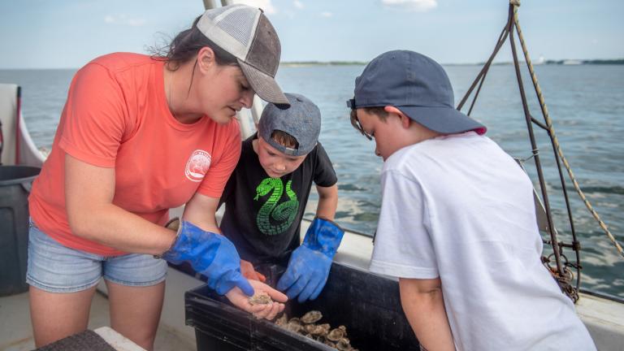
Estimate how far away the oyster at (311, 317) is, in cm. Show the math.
Edge pixels: (302, 322), (321, 312)
Physical size ≈ 7.8 cm
Apparent size = √((321 − 302)² + (322 − 312)²) = 21 px
Focal length ≈ 490 px
Distance = focal length × physical size / apparent size = 490 × 7.8 / 21 = 182.0 cm
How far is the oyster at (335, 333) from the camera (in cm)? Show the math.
Edge pixels: (327, 338), (345, 329)
Physical size ≈ 7.1 cm
Apparent size = √((345 − 327)² + (338 − 329)²) = 20 px
Distance = focal length × physical size / apparent size = 490 × 7.1 / 20 = 173.9 cm
